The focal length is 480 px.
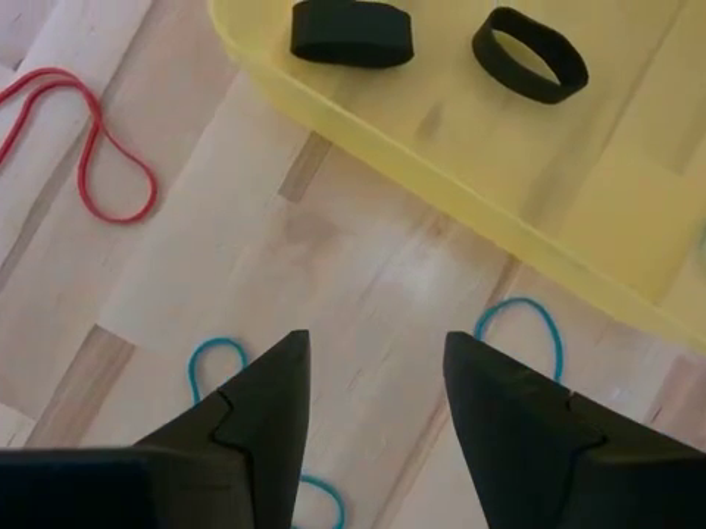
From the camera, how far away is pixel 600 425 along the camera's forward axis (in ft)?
0.212

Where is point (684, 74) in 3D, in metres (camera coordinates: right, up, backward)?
(0.170, 0.098, -0.249)

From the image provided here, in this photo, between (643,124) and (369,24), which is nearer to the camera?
(369,24)

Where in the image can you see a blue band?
(521, 326)

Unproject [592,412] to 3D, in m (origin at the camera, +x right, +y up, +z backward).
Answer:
(0.034, -0.021, -0.069)

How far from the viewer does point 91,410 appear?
0.709 ft

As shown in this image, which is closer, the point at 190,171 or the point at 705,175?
the point at 190,171

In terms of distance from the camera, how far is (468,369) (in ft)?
0.296

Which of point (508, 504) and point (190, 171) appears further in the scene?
point (190, 171)

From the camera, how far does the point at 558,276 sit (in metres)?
0.239

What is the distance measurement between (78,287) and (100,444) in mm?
74

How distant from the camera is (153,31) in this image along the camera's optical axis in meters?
0.220

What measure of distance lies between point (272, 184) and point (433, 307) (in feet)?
0.320

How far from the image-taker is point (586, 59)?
242mm

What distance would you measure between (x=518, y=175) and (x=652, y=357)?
11.7 cm

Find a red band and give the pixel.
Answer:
(21, 134)

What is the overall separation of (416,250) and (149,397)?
0.145 meters

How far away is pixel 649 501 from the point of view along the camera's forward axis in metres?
0.047

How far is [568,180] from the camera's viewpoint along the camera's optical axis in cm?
24.1
